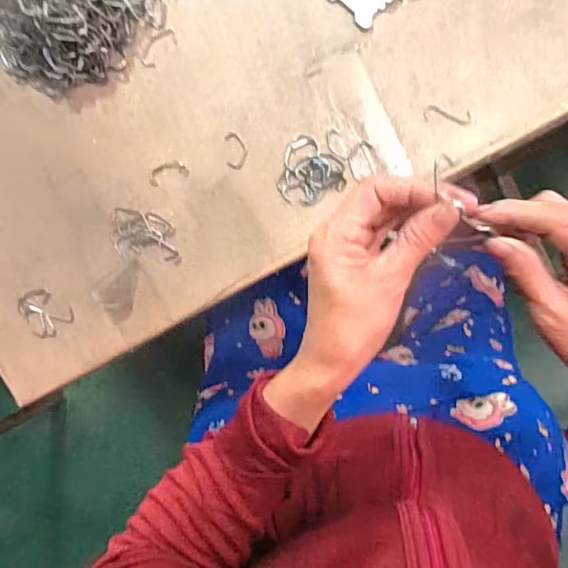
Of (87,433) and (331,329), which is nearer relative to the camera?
(331,329)

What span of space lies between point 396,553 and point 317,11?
0.404 metres

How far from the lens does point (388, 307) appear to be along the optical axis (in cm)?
27.8

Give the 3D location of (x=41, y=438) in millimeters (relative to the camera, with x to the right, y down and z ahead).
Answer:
(-624, 396, 1340)

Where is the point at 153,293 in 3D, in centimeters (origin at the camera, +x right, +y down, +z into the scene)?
(-11.6, 0.8, 46.0)

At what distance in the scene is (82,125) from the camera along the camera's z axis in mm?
459

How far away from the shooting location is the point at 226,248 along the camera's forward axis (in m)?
0.449

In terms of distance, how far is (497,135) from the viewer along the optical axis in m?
0.417

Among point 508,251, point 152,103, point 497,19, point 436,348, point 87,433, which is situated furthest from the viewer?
point 87,433

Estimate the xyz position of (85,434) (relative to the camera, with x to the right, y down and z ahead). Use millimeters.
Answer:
(-504, 382, 1318)

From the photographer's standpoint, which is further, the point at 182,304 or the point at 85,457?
the point at 85,457

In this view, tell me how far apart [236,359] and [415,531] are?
0.315 m

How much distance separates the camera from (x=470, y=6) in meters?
0.409

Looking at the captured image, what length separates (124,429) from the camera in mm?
1291

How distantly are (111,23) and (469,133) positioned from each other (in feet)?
1.037

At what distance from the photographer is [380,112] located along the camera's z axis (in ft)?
1.398

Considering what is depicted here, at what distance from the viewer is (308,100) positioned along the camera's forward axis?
17.06 inches

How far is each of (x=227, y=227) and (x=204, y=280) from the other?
0.167 feet

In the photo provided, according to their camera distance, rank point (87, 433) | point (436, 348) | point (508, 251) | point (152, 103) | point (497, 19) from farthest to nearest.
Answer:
point (87, 433), point (436, 348), point (152, 103), point (497, 19), point (508, 251)

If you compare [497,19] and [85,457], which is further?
[85,457]

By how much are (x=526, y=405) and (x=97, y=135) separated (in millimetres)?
488

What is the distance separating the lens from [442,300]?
0.701 meters

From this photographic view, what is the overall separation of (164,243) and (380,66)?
0.240 meters
